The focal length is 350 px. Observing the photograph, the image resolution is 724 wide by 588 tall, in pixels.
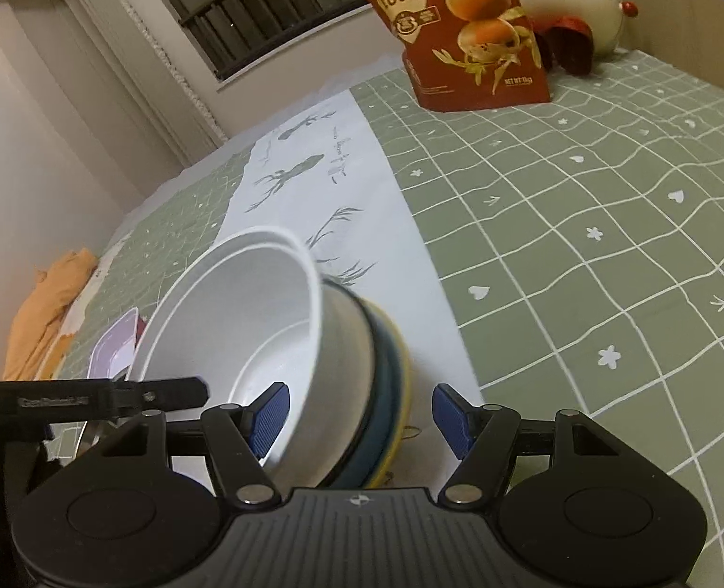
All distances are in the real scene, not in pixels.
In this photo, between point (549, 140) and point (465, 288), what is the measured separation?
21.8 centimetres

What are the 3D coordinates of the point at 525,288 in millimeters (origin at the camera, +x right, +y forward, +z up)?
(108, 217, 5)

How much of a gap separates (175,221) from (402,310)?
732mm

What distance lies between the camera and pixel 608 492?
0.151 ft

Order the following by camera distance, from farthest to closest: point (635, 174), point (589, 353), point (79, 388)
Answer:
point (635, 174) > point (589, 353) > point (79, 388)

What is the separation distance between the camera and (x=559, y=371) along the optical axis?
0.168 m

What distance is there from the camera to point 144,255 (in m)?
0.732

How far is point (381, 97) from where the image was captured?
669 millimetres

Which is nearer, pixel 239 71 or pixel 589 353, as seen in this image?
pixel 589 353

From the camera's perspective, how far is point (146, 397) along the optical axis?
14.6 centimetres

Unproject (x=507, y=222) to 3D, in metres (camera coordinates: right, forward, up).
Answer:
(0.117, 0.265, 0.058)

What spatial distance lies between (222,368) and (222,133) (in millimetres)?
2253

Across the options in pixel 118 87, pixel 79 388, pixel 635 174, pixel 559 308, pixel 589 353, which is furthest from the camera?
pixel 118 87

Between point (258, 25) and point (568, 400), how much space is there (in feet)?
7.757

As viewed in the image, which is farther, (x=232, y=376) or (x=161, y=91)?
(x=161, y=91)

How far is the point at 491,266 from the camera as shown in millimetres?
244

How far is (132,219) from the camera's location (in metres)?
1.260

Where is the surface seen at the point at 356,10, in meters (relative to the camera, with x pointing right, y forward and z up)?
(-0.030, 1.543, 1.627)

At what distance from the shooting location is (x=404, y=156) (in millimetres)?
424

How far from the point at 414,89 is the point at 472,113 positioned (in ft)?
0.474

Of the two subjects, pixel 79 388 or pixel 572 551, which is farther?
pixel 79 388

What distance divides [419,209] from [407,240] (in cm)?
4.4

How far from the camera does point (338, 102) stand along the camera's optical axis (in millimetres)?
780
